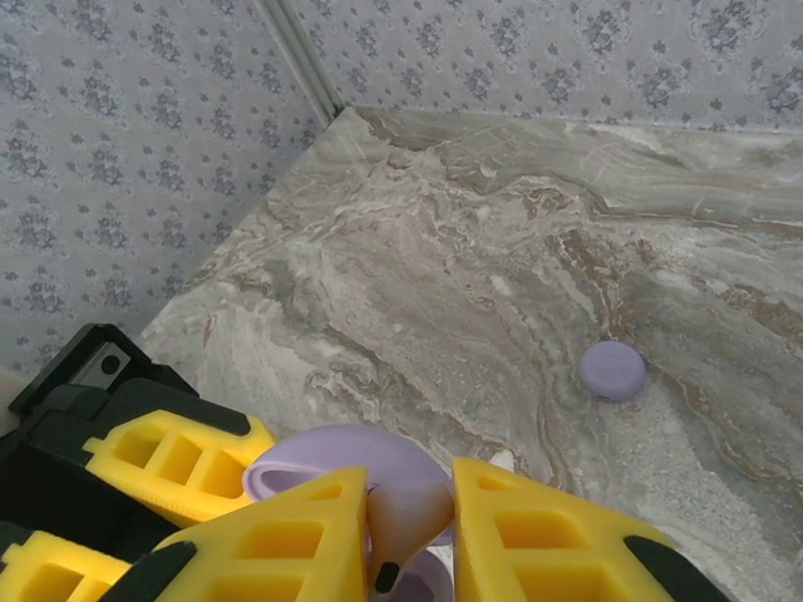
Width across the small lilac disc at (611, 366), please.
=> About 4.8 cm
From the camera, how far is the small lilac disc at (611, 366)?
=> About 38.6 cm
